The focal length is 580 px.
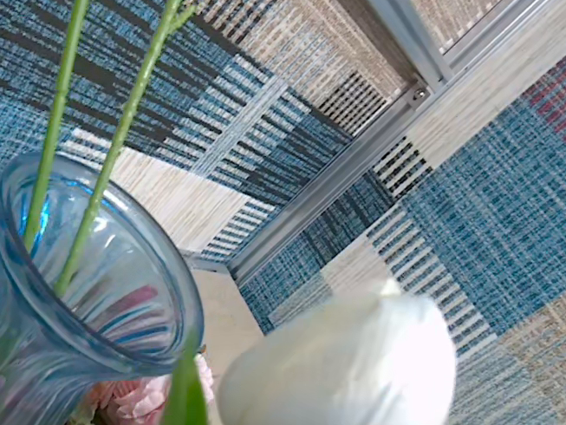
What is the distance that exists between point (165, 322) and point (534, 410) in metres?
0.62

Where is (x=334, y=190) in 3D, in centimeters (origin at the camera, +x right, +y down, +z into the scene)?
(6.9, -2.5, 89.7)

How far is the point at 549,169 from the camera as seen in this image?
2.516 ft

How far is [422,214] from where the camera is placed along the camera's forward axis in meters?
0.83

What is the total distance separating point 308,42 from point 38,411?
518 millimetres

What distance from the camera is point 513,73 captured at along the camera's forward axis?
0.81 meters

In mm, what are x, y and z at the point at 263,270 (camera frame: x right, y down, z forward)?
(-37, 91, 941)

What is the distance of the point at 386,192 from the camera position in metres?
0.87

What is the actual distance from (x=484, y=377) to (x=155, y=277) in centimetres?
61.1

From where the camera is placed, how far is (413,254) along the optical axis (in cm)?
83.1

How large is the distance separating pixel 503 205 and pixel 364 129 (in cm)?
21.0

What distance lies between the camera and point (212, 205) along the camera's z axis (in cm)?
79.4

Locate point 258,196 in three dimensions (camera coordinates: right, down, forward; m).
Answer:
(-0.041, -0.017, 0.840)

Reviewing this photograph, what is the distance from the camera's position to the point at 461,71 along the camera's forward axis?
834 millimetres

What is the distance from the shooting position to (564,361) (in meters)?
0.72

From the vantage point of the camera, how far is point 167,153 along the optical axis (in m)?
0.66
